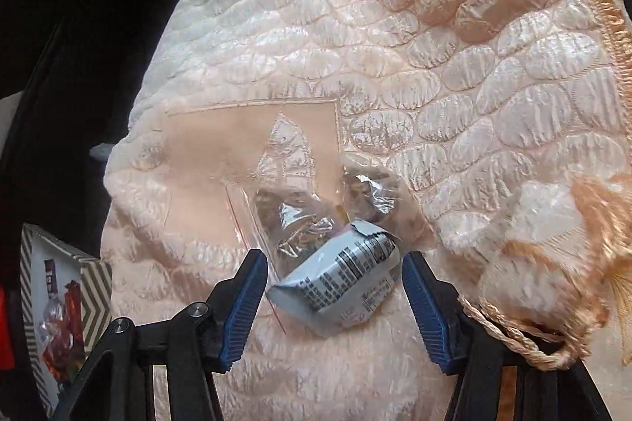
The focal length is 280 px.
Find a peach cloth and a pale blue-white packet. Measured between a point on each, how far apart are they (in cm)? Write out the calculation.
Peach cloth: pixel (474, 97), depth ≈ 14.6 cm
Pale blue-white packet: pixel (346, 284), depth ≈ 13.0 cm
Difference across the image ≈ 12.7 cm
Depth difference = 14.6 - 13.0 = 1.6 cm
Distance = sqrt(difference across the image^2 + depth difference^2) = sqrt(12.7^2 + 1.6^2) = 12.8 cm
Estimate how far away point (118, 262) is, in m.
0.177
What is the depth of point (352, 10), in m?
0.194
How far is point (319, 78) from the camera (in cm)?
18.4
